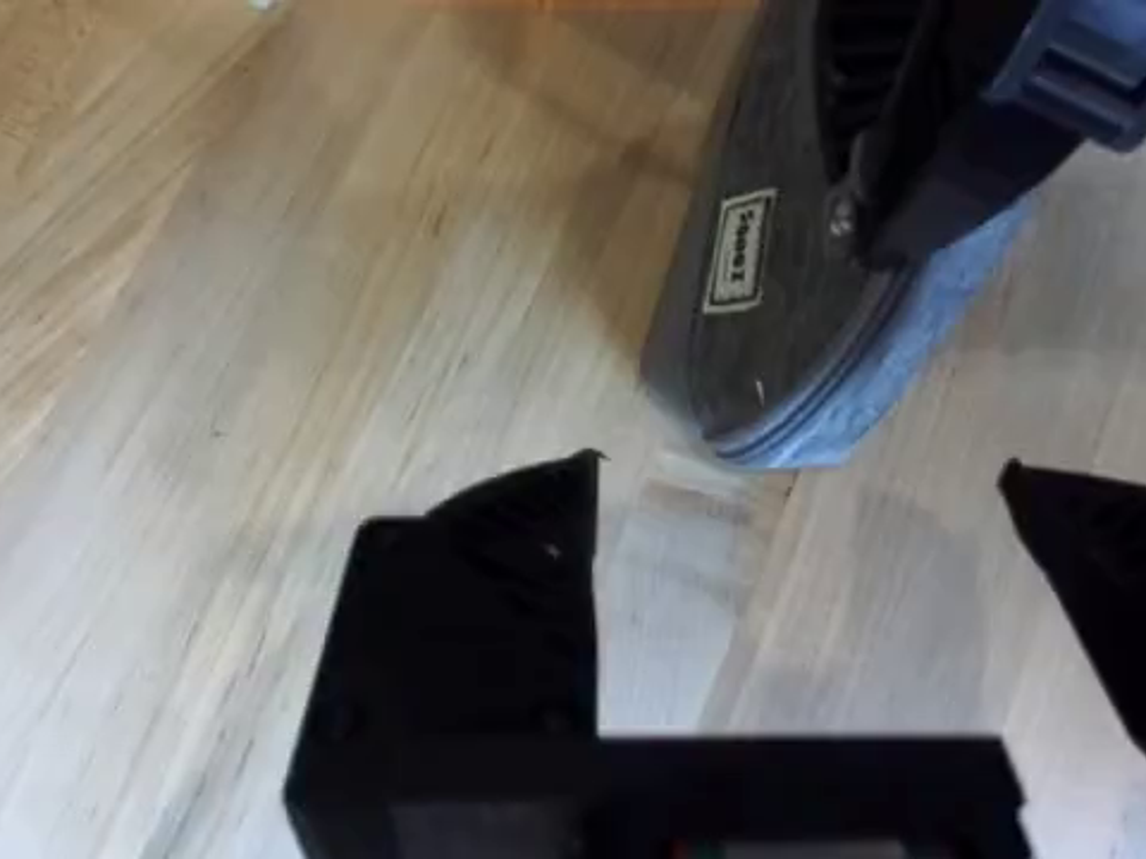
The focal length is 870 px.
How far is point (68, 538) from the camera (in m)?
0.28
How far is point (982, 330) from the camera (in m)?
0.31
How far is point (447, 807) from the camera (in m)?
0.09
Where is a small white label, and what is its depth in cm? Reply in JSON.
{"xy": [736, 270], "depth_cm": 25.7}
